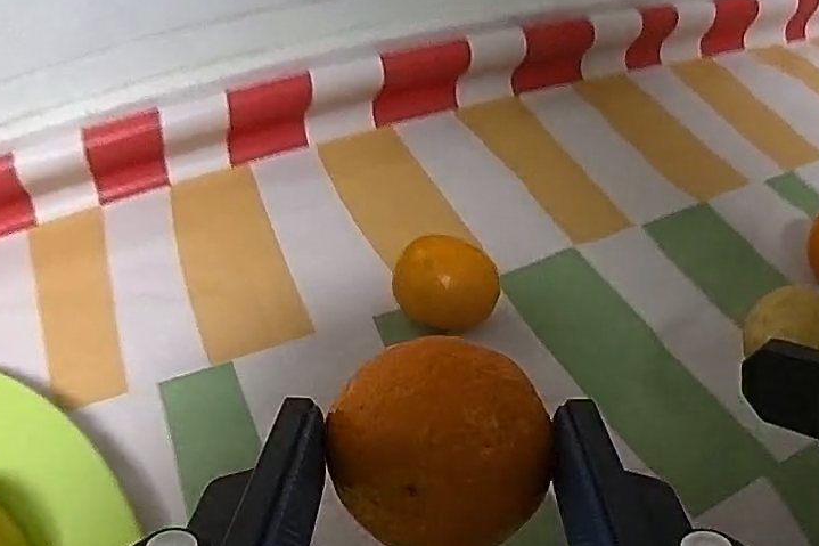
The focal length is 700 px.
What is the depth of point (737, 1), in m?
0.379
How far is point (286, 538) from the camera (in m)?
0.088
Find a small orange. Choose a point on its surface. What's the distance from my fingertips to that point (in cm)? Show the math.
Where the fingertips would meet: at (436, 422), depth ≈ 13.1 cm
Small orange: at (448, 284), depth ≈ 22.3 cm
Ahead = object depth − fingertip depth = 22.3 − 13.1 = 9.2 cm
Right of the fingertips ≈ 0.3 cm
Down from the fingertips ≈ -2.0 cm
Straight-line distance = √(ahead² + right² + down²) = √(9.2² + 0.3² + (-2.0)²) = 9.4 cm
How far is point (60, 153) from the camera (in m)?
0.258
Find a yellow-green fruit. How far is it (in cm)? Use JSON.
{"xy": [802, 316], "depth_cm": 13.7}
